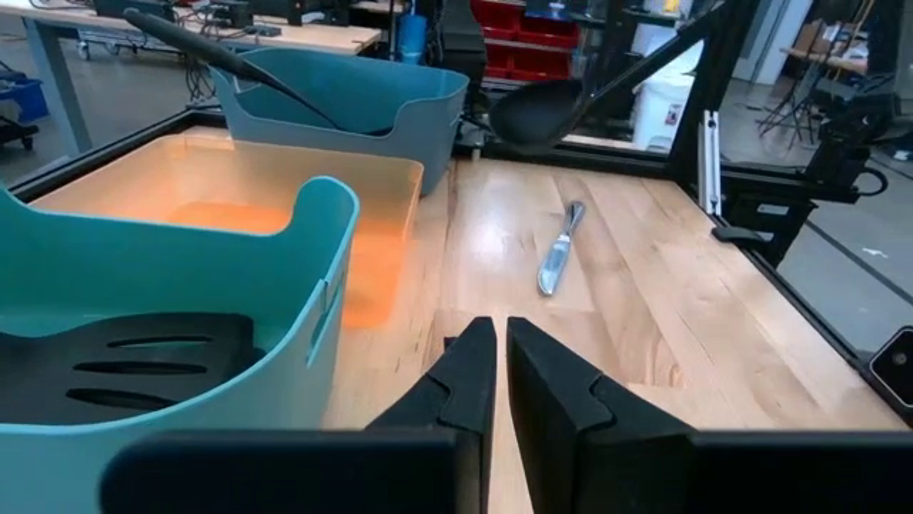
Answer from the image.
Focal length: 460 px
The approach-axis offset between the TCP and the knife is 31.0 cm.
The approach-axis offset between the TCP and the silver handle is 42.7 cm.
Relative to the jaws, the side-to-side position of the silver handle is 12.1 cm right.
